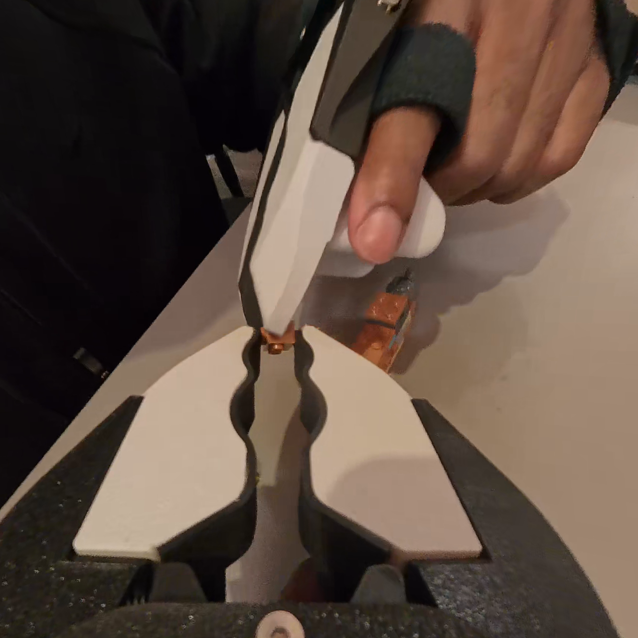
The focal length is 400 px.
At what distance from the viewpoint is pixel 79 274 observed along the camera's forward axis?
0.764ft

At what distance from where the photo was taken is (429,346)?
8.64 inches

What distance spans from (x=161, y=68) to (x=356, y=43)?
22.2 centimetres

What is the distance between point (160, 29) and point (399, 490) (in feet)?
1.118

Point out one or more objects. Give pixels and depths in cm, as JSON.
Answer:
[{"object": "brown brick model", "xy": [391, 329], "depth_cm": 19.8}]

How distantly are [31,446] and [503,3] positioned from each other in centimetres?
29.8

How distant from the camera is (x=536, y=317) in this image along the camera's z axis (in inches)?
8.51

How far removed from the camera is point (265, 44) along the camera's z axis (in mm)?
316

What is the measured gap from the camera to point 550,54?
0.487ft

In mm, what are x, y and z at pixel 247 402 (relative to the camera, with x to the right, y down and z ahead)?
(-18, 22, 98)

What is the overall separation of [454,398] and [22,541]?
0.181m

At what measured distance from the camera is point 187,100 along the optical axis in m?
0.322

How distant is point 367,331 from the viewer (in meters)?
0.202

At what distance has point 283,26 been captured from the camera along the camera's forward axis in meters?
0.313

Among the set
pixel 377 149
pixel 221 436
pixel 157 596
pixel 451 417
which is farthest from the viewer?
pixel 451 417

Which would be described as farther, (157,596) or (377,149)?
(377,149)

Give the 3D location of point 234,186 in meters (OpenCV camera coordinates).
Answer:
(-0.202, -0.302, 0.968)

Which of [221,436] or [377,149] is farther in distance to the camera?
[377,149]
